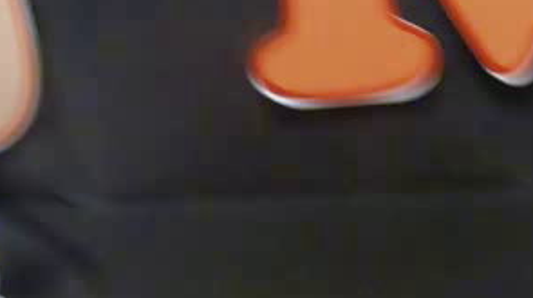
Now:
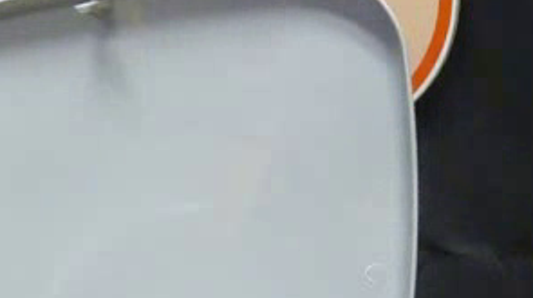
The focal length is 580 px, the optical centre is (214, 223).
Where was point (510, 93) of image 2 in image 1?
[99, 95]
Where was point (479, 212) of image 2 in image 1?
[101, 177]
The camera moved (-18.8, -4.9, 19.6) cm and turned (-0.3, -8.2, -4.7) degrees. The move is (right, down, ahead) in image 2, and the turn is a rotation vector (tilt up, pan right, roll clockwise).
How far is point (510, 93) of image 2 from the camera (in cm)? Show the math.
Same point in image 1: (99, 95)
Lens distortion: too large to triangulate
Estimated depth ~ 29.6 cm
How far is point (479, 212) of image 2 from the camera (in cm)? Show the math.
Same point in image 1: (101, 177)
Lens distortion: too large to triangulate
Estimated depth ~ 33.6 cm
